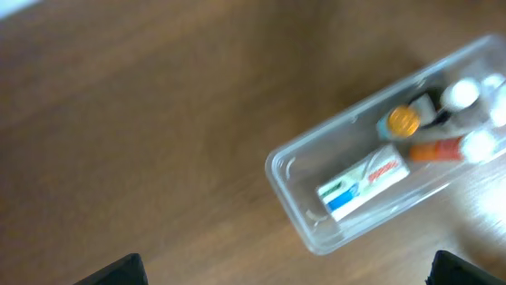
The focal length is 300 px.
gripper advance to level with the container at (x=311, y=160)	325 mm
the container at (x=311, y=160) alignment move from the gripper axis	Right: 30 mm and down: 115 mm
